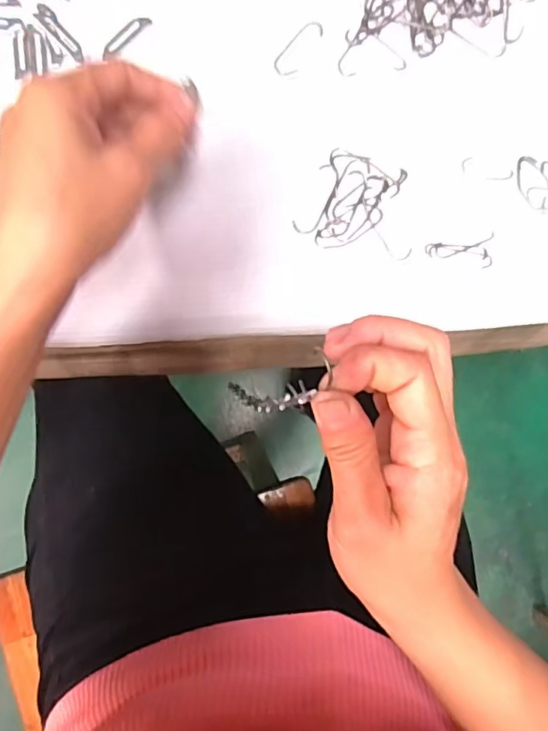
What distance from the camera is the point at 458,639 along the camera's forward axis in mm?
229

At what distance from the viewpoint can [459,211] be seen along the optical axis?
14.35 inches

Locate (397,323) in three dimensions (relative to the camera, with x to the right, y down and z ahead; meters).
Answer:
(0.050, -0.017, 0.222)

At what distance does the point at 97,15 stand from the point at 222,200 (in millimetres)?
138

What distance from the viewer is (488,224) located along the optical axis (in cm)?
36.8

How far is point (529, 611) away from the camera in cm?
113.3

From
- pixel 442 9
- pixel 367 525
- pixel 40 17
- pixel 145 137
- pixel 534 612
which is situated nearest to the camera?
pixel 367 525

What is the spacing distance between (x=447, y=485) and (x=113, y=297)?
8.78 inches

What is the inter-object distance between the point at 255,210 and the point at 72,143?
0.15m

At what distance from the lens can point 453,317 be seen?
1.198ft

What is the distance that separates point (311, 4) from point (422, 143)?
0.12 m

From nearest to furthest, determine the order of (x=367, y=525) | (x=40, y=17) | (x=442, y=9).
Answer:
(x=367, y=525) < (x=40, y=17) < (x=442, y=9)

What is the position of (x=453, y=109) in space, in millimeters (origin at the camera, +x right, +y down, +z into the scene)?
(120, -171, 370)

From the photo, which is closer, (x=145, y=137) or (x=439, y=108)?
(x=145, y=137)

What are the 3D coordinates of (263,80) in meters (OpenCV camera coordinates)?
(-0.007, -0.183, 0.355)

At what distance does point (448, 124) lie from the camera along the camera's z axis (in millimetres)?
369

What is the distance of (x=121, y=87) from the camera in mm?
244

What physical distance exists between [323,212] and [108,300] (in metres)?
0.14

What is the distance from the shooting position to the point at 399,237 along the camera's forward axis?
35.9 cm

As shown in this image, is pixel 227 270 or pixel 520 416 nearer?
pixel 227 270

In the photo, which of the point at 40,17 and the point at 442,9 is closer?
the point at 40,17

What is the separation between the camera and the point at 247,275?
1.128 ft
